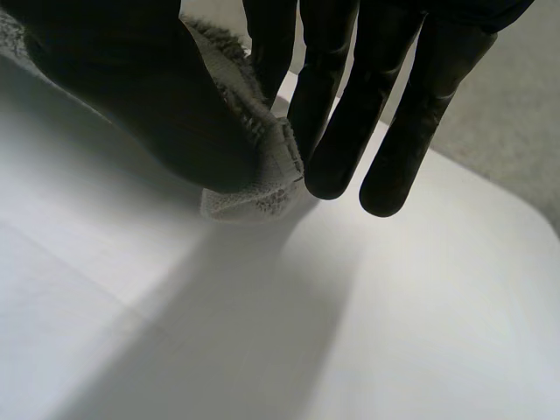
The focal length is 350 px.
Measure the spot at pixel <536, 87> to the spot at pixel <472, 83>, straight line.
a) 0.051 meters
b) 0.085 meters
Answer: b
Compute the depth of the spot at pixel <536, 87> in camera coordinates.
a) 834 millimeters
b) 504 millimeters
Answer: b
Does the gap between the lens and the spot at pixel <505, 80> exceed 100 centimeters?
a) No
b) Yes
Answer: a
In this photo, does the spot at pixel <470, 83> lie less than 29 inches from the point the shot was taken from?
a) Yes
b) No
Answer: a
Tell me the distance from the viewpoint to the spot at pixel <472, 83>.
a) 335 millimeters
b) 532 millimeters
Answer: b
